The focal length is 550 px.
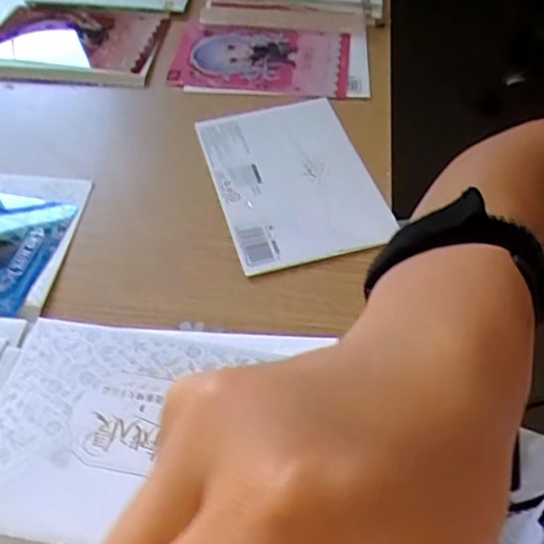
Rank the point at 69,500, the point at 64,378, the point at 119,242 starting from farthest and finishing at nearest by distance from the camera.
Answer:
the point at 119,242 > the point at 64,378 > the point at 69,500

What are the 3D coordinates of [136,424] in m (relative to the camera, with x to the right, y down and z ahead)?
(-0.077, 0.086, 0.314)

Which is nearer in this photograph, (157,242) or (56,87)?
(157,242)

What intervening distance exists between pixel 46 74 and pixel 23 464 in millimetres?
400

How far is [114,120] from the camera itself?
0.516m

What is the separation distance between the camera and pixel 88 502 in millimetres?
287

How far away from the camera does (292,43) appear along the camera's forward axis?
0.579m

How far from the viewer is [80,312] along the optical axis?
1.266ft

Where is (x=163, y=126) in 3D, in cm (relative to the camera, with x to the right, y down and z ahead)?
(-10.0, -13.4, 51.2)

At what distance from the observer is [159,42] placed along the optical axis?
57.2cm

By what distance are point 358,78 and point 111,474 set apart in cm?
41.9

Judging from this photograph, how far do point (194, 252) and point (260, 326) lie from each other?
0.081 meters

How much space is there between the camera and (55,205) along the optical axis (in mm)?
438

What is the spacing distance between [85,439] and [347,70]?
420mm

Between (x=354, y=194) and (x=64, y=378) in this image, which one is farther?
(x=354, y=194)

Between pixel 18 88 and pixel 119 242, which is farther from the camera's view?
pixel 18 88

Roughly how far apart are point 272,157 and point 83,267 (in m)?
0.179

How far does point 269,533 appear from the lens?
0.082 m

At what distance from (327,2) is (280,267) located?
0.378m

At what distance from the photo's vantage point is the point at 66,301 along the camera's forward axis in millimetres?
392

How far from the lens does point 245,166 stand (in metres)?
0.468

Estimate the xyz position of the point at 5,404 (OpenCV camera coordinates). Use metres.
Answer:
(-0.156, 0.078, 0.325)

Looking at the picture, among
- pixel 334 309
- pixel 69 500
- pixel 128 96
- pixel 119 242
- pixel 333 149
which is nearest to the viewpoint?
pixel 69 500
